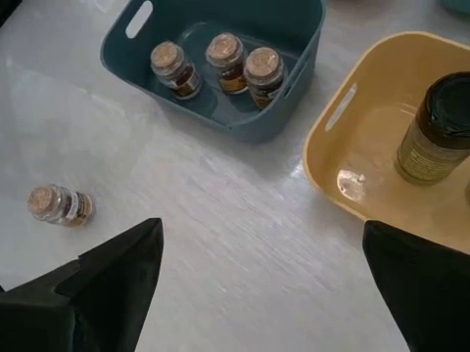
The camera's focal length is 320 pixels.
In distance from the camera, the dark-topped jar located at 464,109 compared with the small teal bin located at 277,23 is closer.
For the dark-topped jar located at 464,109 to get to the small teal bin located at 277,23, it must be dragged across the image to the left.
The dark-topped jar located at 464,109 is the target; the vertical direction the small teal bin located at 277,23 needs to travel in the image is down.
